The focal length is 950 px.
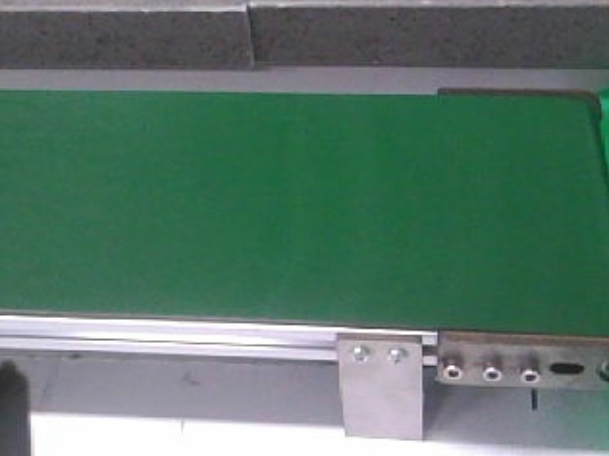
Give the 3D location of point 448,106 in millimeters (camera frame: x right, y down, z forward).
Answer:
(71, -60, 465)

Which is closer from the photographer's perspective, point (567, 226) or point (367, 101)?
point (567, 226)

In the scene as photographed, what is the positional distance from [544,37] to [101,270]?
0.852 ft

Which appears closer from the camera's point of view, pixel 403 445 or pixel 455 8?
pixel 403 445

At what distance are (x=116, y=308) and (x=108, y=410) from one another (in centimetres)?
7.3

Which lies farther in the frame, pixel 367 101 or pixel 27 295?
pixel 367 101

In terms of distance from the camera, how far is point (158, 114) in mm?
478

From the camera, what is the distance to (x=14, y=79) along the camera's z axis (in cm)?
55.3

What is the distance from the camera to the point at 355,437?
42.5 cm

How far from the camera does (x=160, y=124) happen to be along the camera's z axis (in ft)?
1.550

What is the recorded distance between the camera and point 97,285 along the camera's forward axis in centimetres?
40.3

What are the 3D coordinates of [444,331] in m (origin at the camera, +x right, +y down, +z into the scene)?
(0.054, 0.040, 0.373)

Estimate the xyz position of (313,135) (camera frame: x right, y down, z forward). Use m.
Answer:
(0.004, -0.045, 0.458)

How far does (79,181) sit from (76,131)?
0.125 ft

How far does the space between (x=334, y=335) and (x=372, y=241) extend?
4.9cm

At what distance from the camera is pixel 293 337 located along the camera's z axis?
383 mm

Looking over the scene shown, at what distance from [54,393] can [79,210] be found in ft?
0.287

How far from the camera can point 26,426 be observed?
0.121 metres

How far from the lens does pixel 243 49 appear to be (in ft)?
1.708

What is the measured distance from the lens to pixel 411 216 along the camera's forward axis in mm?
417

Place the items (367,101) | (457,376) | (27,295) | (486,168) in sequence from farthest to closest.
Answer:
(367,101), (486,168), (27,295), (457,376)

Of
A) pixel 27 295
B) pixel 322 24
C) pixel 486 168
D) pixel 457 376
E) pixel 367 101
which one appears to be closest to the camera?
pixel 457 376

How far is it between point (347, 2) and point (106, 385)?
0.754ft
